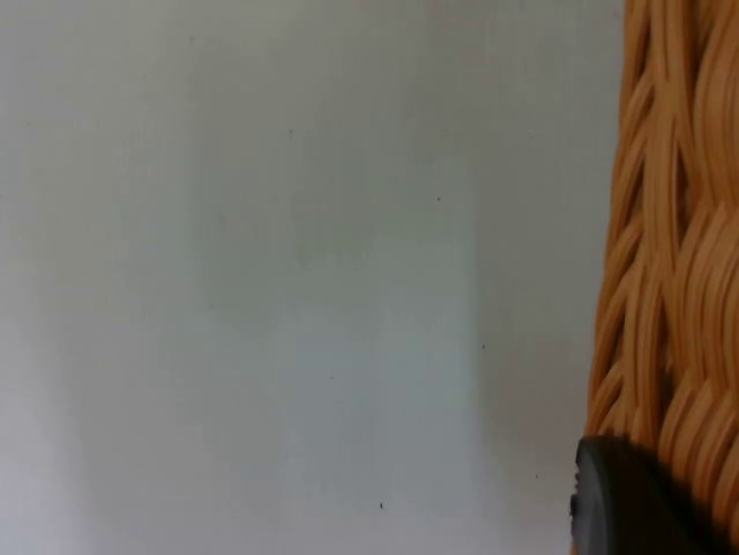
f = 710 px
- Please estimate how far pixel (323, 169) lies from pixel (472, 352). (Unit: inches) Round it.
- Approximately 3 in.
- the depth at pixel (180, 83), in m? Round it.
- Approximately 0.19 m.
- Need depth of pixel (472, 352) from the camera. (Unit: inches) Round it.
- Approximately 10 in.
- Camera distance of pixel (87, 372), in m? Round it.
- Approximately 0.19 m.
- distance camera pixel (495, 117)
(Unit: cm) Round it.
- Approximately 24 cm.
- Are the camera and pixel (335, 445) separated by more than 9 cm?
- Yes.
